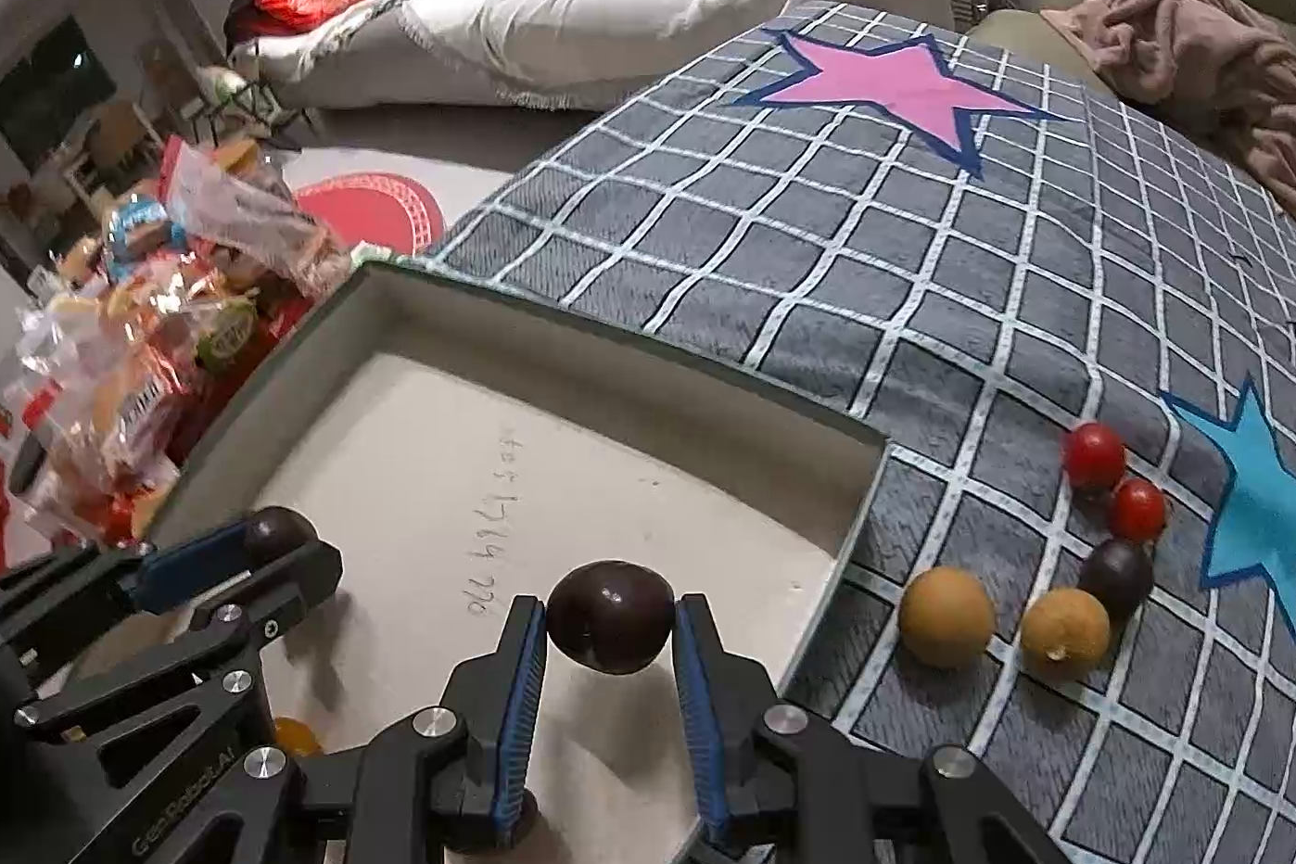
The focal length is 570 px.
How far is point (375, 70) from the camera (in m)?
1.374
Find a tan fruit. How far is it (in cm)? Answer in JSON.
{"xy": [946, 617], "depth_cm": 11.7}
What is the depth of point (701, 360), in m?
0.155
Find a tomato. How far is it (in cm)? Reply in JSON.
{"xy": [1091, 451], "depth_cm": 12.9}
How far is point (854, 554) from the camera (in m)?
0.151
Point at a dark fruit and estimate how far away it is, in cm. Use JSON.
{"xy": [612, 614], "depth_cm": 11.5}
